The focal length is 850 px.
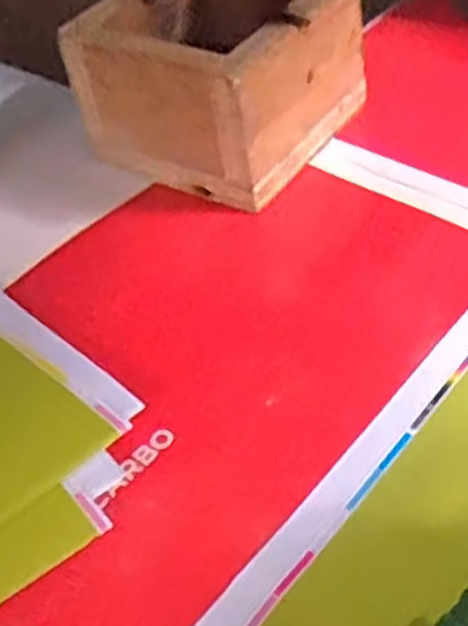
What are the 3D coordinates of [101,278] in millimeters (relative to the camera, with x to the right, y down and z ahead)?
(-66, -16, 445)

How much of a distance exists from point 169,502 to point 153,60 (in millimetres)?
229

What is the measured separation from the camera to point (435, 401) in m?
0.359

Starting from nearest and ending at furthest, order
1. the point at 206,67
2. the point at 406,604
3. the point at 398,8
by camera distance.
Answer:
the point at 406,604
the point at 206,67
the point at 398,8

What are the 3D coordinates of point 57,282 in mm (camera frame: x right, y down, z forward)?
(-89, -14, 449)

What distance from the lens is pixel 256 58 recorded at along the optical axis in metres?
0.433

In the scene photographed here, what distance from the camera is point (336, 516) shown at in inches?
12.78

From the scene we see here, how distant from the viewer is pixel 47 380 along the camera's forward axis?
1.271 feet

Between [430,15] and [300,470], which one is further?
[430,15]

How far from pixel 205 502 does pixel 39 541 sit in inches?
2.56

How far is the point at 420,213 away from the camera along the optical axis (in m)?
0.455

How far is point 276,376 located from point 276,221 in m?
0.117

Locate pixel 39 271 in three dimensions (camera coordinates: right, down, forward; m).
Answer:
(-0.100, -0.020, 0.459)

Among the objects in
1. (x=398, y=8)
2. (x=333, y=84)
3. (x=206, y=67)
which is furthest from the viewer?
(x=398, y=8)

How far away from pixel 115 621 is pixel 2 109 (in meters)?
0.394

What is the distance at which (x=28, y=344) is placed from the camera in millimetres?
409

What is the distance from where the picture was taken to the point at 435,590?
0.296 meters

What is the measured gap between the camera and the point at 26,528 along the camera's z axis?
0.332m

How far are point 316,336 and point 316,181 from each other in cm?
12.3

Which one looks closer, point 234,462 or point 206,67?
point 234,462

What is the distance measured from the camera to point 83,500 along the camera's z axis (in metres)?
0.337

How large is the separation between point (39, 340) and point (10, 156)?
0.622ft
